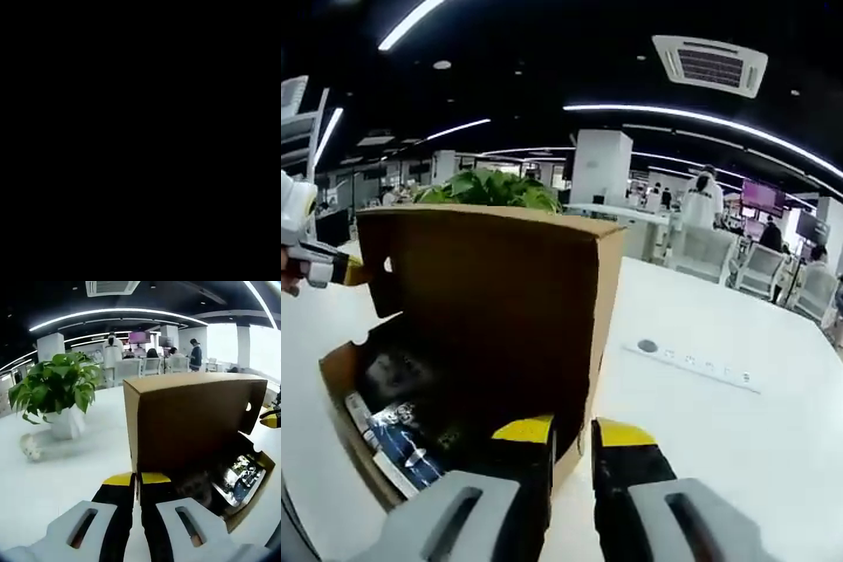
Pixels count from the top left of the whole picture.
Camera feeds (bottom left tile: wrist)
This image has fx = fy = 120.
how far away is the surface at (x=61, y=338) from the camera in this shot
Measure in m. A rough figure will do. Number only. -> 3.61
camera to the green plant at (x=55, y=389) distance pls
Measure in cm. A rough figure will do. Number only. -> 29
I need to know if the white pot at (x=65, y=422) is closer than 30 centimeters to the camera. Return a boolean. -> False
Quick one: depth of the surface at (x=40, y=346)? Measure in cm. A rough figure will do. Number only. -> 307
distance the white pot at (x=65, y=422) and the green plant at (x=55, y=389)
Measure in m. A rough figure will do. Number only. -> 0.13
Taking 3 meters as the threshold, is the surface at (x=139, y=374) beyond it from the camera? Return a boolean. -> False
